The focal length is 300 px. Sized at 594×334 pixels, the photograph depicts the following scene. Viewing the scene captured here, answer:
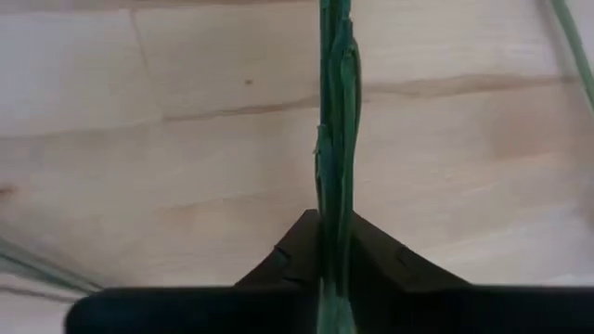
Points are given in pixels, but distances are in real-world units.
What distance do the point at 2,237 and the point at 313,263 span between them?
0.571ft

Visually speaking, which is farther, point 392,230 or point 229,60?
point 392,230

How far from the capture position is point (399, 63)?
0.151 m

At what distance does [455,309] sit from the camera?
0.041m

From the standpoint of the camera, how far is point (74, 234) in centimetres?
15.8

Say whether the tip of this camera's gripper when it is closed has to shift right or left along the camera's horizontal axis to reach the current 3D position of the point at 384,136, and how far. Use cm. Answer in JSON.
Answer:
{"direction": "right", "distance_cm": 3.8}

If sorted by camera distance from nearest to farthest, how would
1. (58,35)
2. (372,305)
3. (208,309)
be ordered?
(208,309), (372,305), (58,35)

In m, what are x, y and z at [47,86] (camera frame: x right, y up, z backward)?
(-0.105, 0.034, -0.124)

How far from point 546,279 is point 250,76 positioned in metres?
0.328

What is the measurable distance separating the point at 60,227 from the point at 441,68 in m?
0.216

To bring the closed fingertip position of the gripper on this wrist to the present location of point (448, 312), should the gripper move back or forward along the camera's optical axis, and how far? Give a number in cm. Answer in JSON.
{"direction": "back", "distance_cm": 6.7}

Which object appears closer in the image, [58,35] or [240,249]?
[58,35]

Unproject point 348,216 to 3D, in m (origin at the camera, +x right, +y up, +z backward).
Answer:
(0.016, -0.015, -0.093)

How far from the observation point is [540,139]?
0.642 ft

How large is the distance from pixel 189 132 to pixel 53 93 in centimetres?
5.7

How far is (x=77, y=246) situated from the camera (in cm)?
16.2

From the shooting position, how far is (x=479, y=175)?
199 millimetres

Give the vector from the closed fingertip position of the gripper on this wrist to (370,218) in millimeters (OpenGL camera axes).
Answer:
(37, -14, -88)

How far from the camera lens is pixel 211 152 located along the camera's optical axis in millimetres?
153

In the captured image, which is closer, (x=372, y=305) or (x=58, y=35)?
(x=372, y=305)

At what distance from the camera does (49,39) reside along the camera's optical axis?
11.7cm

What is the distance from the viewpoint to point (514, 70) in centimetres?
16.7

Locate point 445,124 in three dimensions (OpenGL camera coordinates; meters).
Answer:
(0.086, 0.026, -0.175)

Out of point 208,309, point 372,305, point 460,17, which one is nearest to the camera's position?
point 208,309

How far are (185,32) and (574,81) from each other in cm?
22.0

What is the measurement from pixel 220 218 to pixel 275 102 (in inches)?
2.93

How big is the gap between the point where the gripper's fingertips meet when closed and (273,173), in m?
0.064
